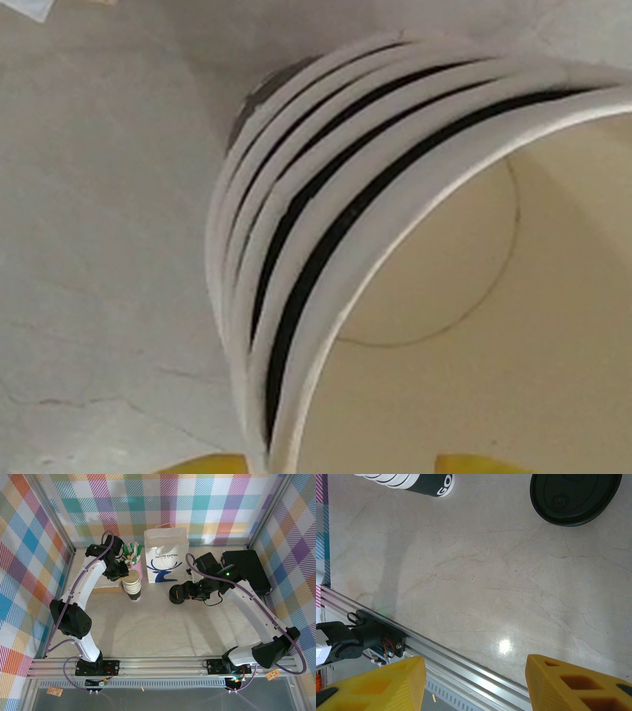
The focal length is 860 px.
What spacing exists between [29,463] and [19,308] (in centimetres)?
5.6

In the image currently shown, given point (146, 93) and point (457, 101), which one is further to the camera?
point (146, 93)

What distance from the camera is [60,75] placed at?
0.878ft

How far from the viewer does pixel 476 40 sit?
11.33 inches

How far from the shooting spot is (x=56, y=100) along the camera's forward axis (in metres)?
0.269

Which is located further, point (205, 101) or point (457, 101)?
point (205, 101)

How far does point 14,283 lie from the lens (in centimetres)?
28.3

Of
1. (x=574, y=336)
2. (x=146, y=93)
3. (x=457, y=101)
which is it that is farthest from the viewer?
(x=146, y=93)

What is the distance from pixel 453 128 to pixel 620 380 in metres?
0.081

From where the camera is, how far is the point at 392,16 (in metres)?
0.281

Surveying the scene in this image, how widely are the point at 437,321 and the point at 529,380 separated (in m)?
0.035

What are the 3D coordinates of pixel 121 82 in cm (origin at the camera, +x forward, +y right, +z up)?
(27.1, -6.1, 4.9)

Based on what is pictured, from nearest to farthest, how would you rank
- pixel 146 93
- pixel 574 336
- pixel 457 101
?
1. pixel 457 101
2. pixel 574 336
3. pixel 146 93

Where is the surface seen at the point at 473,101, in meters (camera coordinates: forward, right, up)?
(0.108, 0.020, 0.017)

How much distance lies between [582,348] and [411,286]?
0.049 m

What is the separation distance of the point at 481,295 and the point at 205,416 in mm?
134

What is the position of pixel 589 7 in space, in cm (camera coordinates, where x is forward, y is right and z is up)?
(29.2, 9.5, 8.0)

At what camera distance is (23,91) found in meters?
0.267

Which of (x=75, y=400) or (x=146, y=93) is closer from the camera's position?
(x=146, y=93)

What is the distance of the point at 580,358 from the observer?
0.568 feet

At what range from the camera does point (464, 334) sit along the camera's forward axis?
20.5 cm

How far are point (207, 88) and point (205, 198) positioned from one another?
3.6 centimetres

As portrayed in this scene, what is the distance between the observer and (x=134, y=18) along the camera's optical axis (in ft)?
0.875
